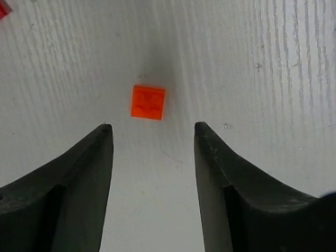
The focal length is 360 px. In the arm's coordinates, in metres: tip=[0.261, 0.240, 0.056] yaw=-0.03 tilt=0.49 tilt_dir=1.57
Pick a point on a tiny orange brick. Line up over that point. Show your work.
Tiny orange brick: pixel (148, 101)
Spot straight below the gripper: (155, 102)
Gap right in the picture: about -0.003 m
Gap up in the picture: about 0.001 m
Picture right, in the arm's axes = (cos(yaw), sin(yaw)) = (cos(-0.03), sin(-0.03)) = (1.000, -0.030)
Picture up, in the arm's axes = (-sin(yaw), cos(yaw)) = (0.030, 1.000)
Move = gap right * picture right + gap up * picture up = -0.003 * (1.000, -0.030) + 0.001 * (0.030, 1.000) = (-0.003, 0.001) m
New position = tip + move = (0.261, 0.240) + (-0.003, 0.001) = (0.258, 0.241) m
Length of the move = sqrt((-0.003)^2 + 0.001^2) = 0.003 m
Lined up before moving (within 0.02 m)? 0.003 < 0.02, so yes
